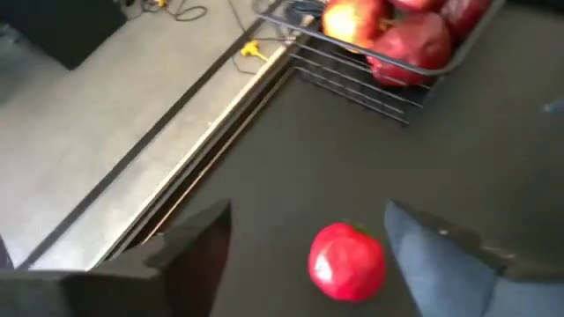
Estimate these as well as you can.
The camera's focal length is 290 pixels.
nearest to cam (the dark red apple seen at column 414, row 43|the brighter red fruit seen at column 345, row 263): the brighter red fruit
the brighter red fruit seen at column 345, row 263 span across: 6.7 cm
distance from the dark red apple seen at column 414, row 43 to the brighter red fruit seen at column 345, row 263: 23.8 cm
